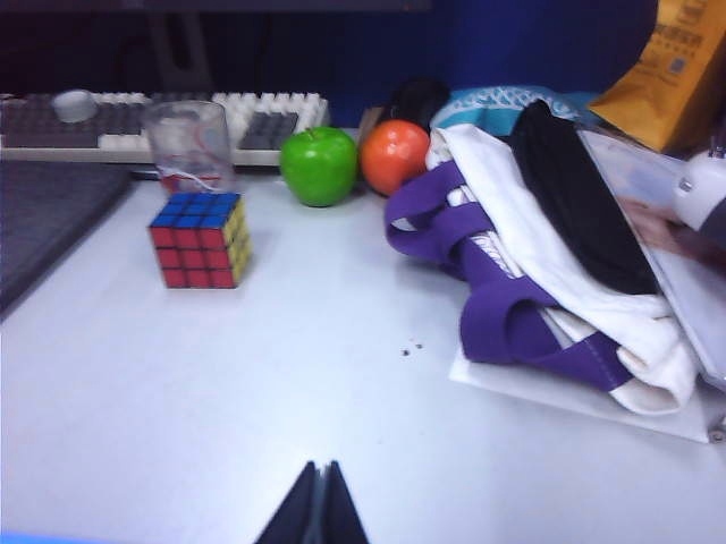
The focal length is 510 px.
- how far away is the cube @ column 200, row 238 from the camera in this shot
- Approximately 38.8 cm
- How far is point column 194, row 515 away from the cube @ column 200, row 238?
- Approximately 20.0 cm
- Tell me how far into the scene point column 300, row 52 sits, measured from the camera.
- Approximately 66.6 cm
